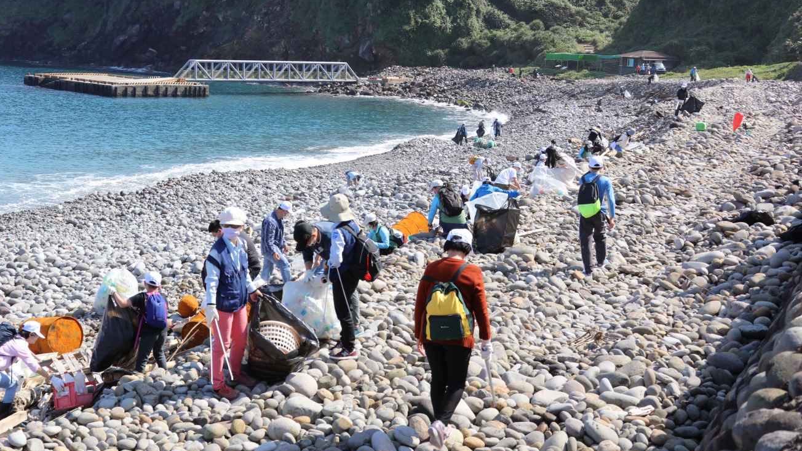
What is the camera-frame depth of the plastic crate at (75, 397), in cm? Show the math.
Edges: (52, 397), (93, 392)
Actual size across the line of sight: about 38.0 cm
Size in the image = sqrt((93 - 52)^2 + (397 - 392)^2) = 41 px
Focal length: about 650 px
Depth = focal length * actual size / size in the image = 650 * 38.0 / 41 = 602.4 cm
